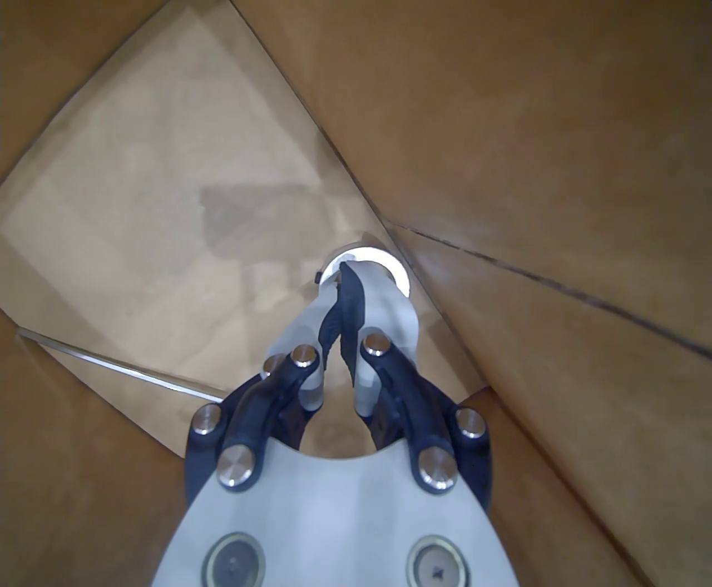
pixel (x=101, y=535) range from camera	0.124 m.
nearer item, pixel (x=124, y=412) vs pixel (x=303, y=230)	Pixel (x=303, y=230).
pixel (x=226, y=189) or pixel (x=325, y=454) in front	Pixel (x=226, y=189).
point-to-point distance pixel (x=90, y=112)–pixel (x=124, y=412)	0.183 m.
